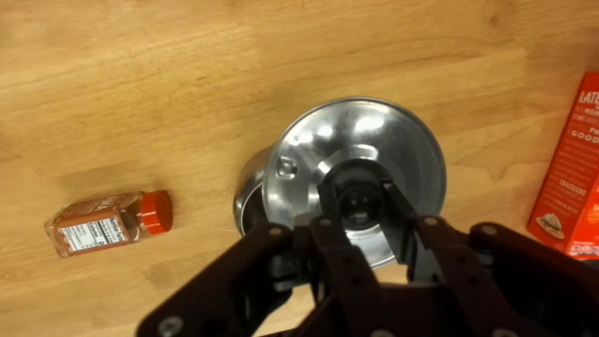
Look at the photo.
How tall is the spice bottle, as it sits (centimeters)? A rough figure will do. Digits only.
4
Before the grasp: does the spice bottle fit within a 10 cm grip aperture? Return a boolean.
True
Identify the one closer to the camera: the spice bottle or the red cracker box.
spice bottle
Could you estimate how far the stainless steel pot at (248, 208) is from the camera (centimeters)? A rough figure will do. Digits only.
30
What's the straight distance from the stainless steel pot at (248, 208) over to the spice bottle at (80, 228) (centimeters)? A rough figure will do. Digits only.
17
